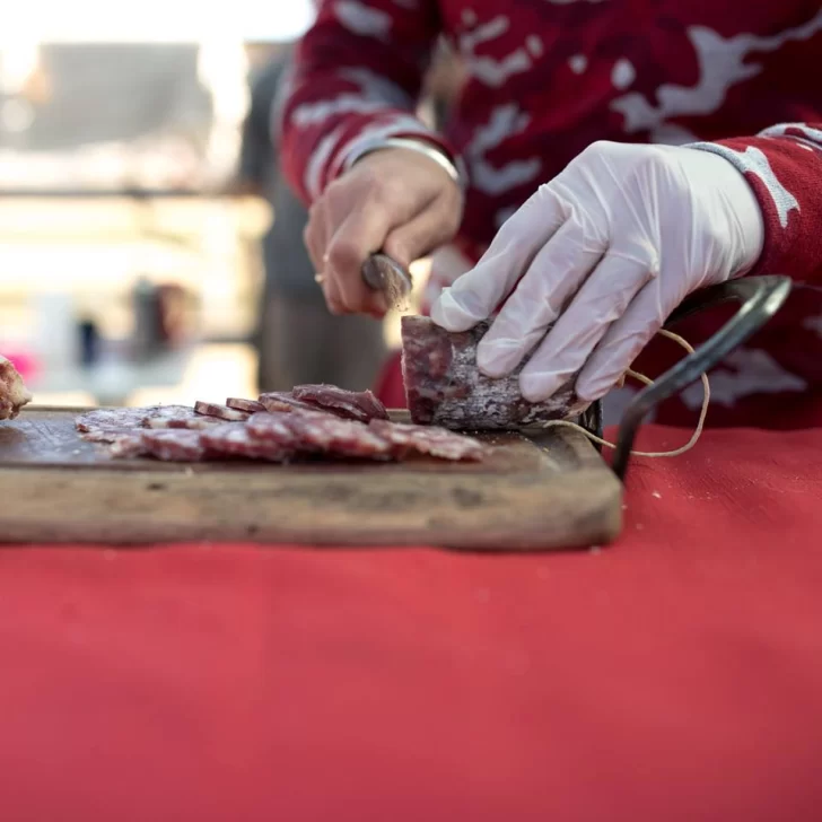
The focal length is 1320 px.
Along the camera's viewing axis, the chunk of cured meat @ column 465, row 386 is six hundred ninety-four millimetres out.
The distance of the surface at column 115, row 491 from the white latex glove @ column 603, row 262 is about two hundred sixty-one millimetres.
From where the picture was taken, the surface at column 469, row 338 is about six hundred ninety-one millimetres away.
Along the camera's viewing axis, the white latex glove is six hundred fifty-seven millimetres out.
The Euclidean distance from the knife @ column 388, row 280 to the chunk of cured meat @ column 465, row 386 measures ninety-nine millimetres.
The camera is separated from the knife by seven hundred fifty-eight millimetres.
Looking through the camera, the surface at column 115, row 491 is about five hundred ninety-eight millimetres away.
The surface at column 656, row 638 sits five hundred thirteen millimetres from the camera.
